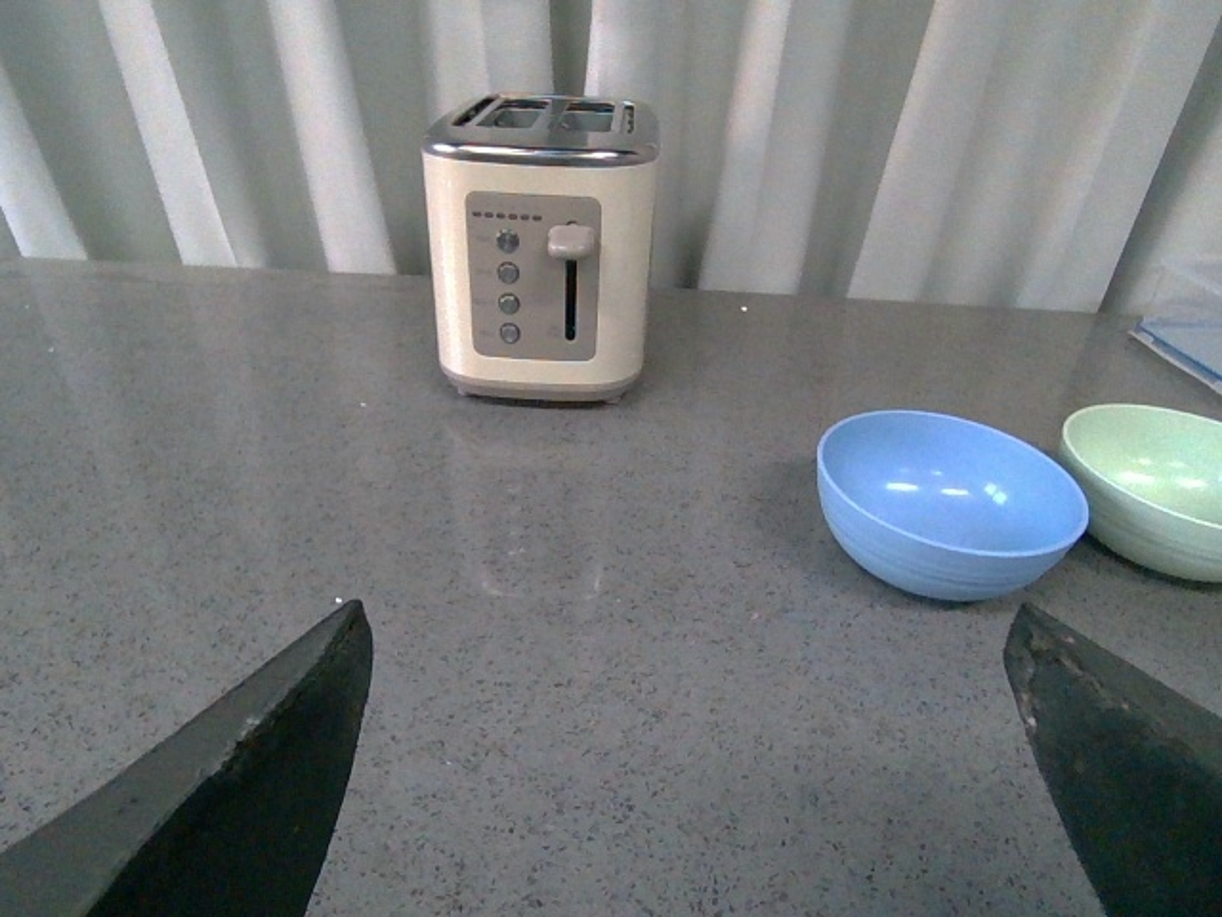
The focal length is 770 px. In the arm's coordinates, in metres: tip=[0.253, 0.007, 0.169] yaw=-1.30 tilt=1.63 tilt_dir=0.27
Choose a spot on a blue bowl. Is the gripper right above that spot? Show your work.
Blue bowl: pixel (953, 501)
Where the gripper would land: below the picture
Offset right in the picture ≈ 0.197 m
Offset up in the picture ≈ 0.303 m
Picture right, in the arm's axes = (cos(yaw), sin(yaw)) = (cos(-1.30), sin(-1.30)) = (0.267, -0.964)
Picture up, in the arm's axes = (-sin(yaw), cos(yaw)) = (0.964, 0.267)
Move = offset right × picture right + offset up × picture up = 0.197 × (0.267, -0.964) + 0.303 × (0.964, 0.267) = (0.345, -0.109) m
Goal = tip + move = (0.253, 0.007) + (0.345, -0.109) = (0.598, -0.102) m
Distance to move = √(0.345² + (-0.109)²) = 0.362 m
Lined up (within 0.02 m)? 0.362 ≥ 0.02, so no
